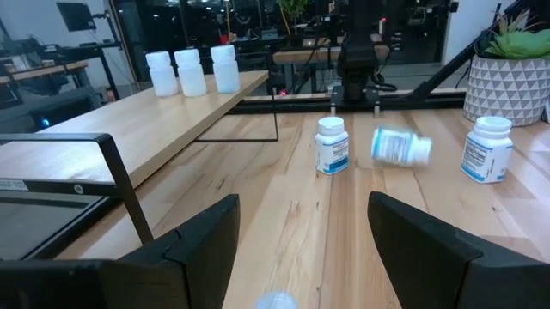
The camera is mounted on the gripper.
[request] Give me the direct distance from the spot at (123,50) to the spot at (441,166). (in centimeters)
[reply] The distance is about 393.2 cm.
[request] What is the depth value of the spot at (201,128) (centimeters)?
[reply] The camera is 29.2 cm from the spot at (201,128).
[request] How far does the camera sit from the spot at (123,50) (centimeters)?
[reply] Around 342.4 cm.
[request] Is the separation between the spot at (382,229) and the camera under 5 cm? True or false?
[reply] False
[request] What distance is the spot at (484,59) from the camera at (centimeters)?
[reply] Maybe 52.5 cm.
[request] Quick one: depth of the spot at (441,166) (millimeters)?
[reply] Approximately 436 mm.
